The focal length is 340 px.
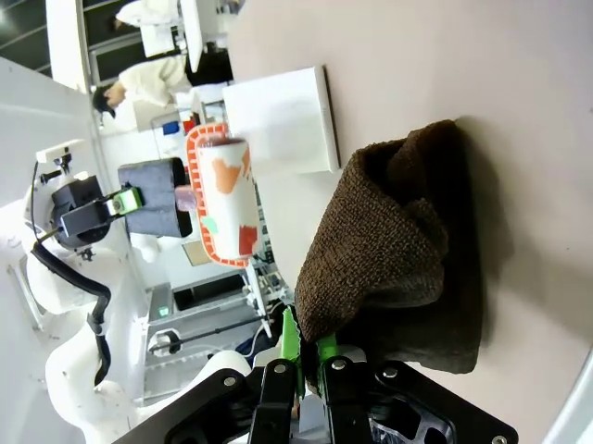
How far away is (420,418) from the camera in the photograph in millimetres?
79

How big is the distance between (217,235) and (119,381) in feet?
12.76

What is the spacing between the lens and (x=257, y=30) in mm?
461

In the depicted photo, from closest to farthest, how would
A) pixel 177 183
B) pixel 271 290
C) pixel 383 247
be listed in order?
pixel 383 247, pixel 177 183, pixel 271 290

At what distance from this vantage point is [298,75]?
1.022ft

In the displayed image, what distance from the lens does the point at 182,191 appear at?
1.064 ft

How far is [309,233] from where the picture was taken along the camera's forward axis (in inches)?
19.99

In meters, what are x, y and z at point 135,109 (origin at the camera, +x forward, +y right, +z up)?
(5.097, -2.746, 2.038)

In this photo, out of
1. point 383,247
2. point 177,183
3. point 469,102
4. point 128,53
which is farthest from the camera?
point 128,53

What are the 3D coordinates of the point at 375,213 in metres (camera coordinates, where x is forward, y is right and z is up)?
(0.119, 0.028, 0.006)

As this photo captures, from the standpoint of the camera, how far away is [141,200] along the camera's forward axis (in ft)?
1.16

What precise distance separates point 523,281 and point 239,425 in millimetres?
155

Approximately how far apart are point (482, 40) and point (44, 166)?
51.3 cm

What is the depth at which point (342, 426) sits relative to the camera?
0.07 metres

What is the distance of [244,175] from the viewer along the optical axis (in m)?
0.29

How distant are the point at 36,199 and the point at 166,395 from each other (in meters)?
4.02

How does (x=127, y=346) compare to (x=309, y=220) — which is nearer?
(x=309, y=220)

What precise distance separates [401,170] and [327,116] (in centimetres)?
20.5

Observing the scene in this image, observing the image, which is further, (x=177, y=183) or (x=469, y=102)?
(x=177, y=183)

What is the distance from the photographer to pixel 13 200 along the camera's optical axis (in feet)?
6.98

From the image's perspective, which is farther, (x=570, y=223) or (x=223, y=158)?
(x=223, y=158)

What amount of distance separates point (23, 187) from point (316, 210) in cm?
315.1

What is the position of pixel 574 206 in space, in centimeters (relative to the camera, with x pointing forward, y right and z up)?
(11.2, 12.1, 1.0)
